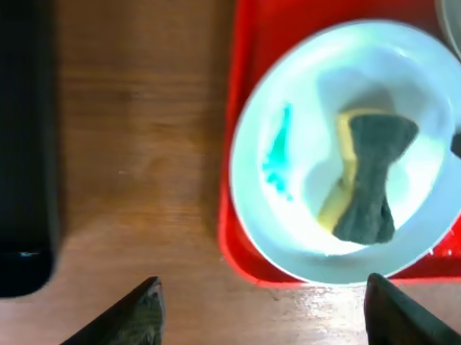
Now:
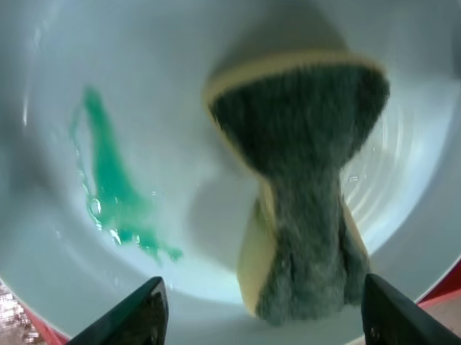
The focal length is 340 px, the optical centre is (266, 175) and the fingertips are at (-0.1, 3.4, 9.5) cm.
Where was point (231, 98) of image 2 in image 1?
[358, 118]
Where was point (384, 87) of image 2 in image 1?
[418, 130]
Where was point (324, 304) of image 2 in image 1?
[368, 234]
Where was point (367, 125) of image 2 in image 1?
[405, 145]
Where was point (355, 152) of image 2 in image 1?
[400, 156]
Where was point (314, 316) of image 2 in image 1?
[362, 238]
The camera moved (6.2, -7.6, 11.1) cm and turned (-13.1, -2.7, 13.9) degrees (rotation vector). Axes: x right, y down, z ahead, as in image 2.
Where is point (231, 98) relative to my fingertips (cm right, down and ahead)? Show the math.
Same point in image 1: (358, 118)
Lens distortion: small
Corrected for the turn = (358, 118) rotated by (13.1, 2.7, -13.9) degrees = (355, 8)
Shift in x = 355 - 231 = 124 px
Pixels from centre = 355 - 266 = 89 px
Depth = (focal length * move right - pixels from centre * move ahead) / shift = (340 * 6.2 - 89 * 11.1) / 124 = (2108 - 987.9) / 124 = 1120.1 / 124 = 9.0 cm
Right of the camera = (x - centre x) * depth / focal length = (231 - 266) * 9.0 / 340 = -0.9 cm
Down from the camera = (y - centre y) * depth / focal length = (98 - 175) * 9.0 / 340 = -2.0 cm
Offset = (right, down, depth) - fingertips = (-0.9, -2.0, 9.0) - (-0.1, 3.4, 9.5) = (-0.8, -5.4, -0.5) cm
Between the fingers? no
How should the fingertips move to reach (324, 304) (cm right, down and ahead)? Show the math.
Same point in image 1: (368, 234)
Lens distortion: small
Corrected for the turn = (368, 234) rotated by (13.1, 2.7, -13.9) degrees = (387, 128)
Shift in y = 128 - 304 = -176 px
Pixels from centre = 128 - 175 = -47 px
Depth = (focal length * move down - pixels from centre * move ahead) / shift = (340 * (-7.6) - (-47) * 11.1) / (-176) = (-2584 - (-521.7)) / (-176) = -2062.3 / (-176) = 11.7 cm
Right of the camera = (x - centre x) * depth / focal length = (324 - 266) * 11.7 / 340 = 2.0 cm
Down from the camera = (y - centre y) * depth / focal length = (304 - 175) * 11.7 / 340 = 4.4 cm
Offset = (right, down, depth) - fingertips = (2.0, 4.4, 11.7) - (-0.1, 3.4, 9.5) = (2.1, 1.0, 2.2) cm
Between the fingers? no
